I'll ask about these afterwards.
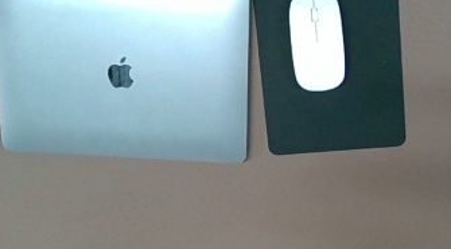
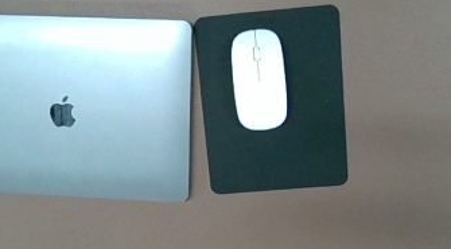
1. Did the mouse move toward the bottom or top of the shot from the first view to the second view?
bottom
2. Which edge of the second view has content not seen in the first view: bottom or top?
top
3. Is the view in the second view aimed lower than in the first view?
no
